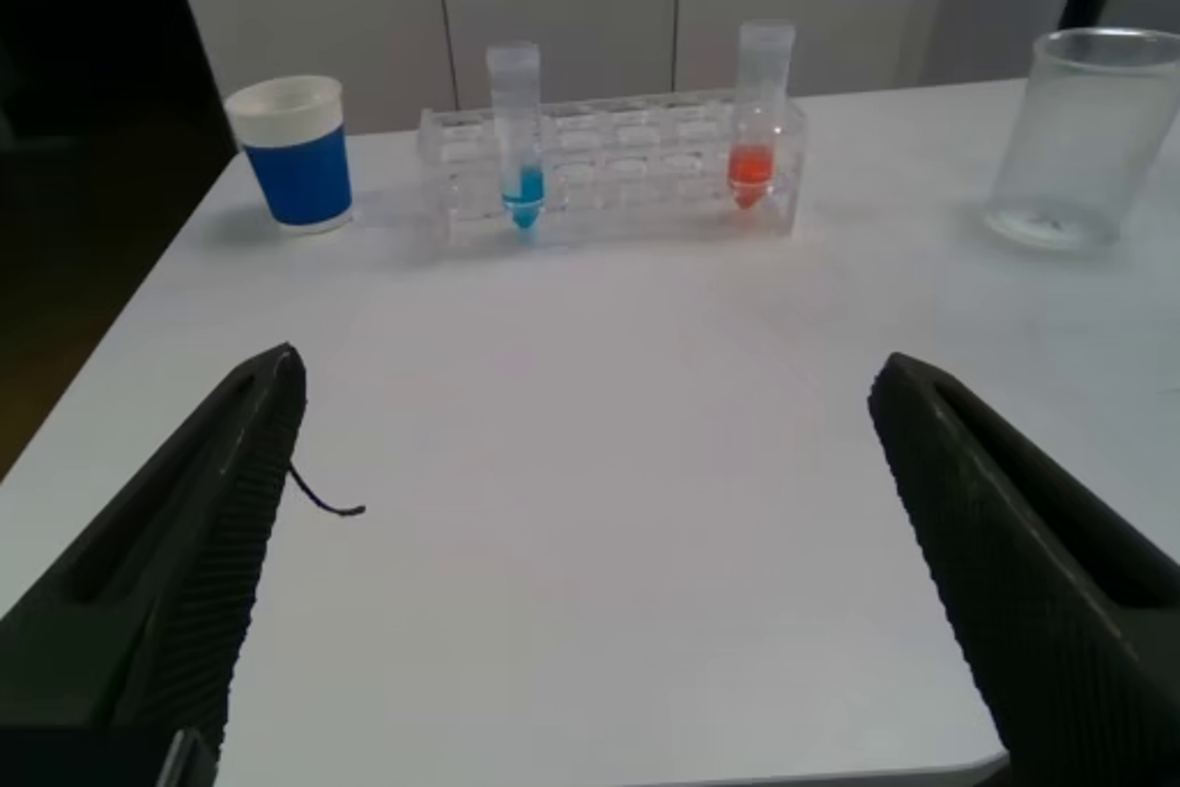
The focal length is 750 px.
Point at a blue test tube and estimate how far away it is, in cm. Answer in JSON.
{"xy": [514, 58], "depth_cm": 43.6}
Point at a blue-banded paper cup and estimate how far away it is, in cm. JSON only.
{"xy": [284, 111], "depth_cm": 47.2}
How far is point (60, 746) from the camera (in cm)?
6.0
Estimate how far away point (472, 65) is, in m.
1.319
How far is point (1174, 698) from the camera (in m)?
0.062
